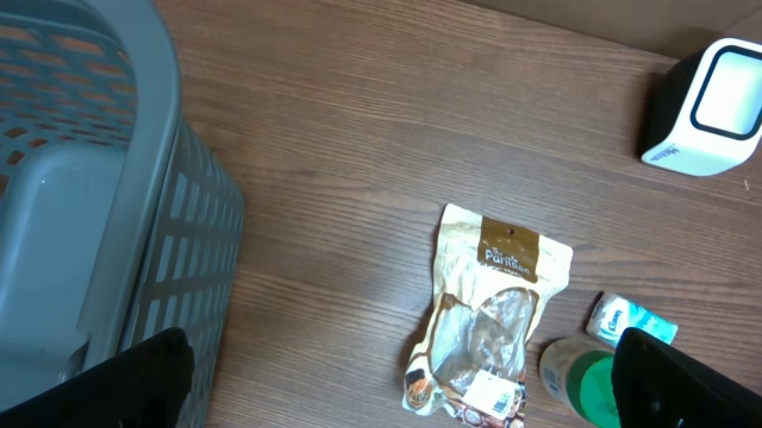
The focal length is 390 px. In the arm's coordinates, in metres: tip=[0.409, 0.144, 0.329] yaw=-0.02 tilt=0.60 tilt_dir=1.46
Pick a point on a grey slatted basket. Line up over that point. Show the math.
Grey slatted basket: at (123, 201)
Where the gripper would land: (362, 289)
Gap right in the image ≈ -0.101 m
Gap up in the image ≈ 0.046 m
Image right, in the arm's axes = (cos(yaw), sin(yaw)) = (cos(-0.02), sin(-0.02)) = (1.000, -0.020)
Image up, in the arm's axes = (-sin(yaw), cos(yaw)) = (0.020, 1.000)
Move = gap right × image right + gap up × image up = -0.101 × (1.000, -0.020) + 0.046 × (0.020, 1.000) = (-0.100, 0.048) m
Goal = tip + move = (0.409, 0.144) + (-0.100, 0.048) = (0.309, 0.192) m
Length of the move = √((-0.100)² + 0.048²) = 0.111 m
Lined up before the move (within 0.02 m)? 0.111 ≥ 0.02, so no
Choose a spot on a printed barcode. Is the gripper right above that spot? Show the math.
Printed barcode: at (501, 403)
Where the gripper would land: (362, 289)
Gap right in the image ≈ 0.141 m
Gap up in the image ≈ -0.112 m
Image right, in the arm's axes = (cos(yaw), sin(yaw)) = (cos(-0.02), sin(-0.02)) = (1.000, -0.020)
Image up, in the arm's axes = (-sin(yaw), cos(yaw)) = (0.020, 1.000)
Move = gap right × image right + gap up × image up = 0.141 × (1.000, -0.020) + (-0.112) × (0.020, 1.000) = (0.139, -0.115) m
Goal = tip + move = (0.409, 0.144) + (0.139, -0.115) = (0.548, 0.029) m
Length of the move = √(0.139² + (-0.115)²) = 0.180 m
Lined up (within 0.02 m)? 0.180 ≥ 0.02, so no
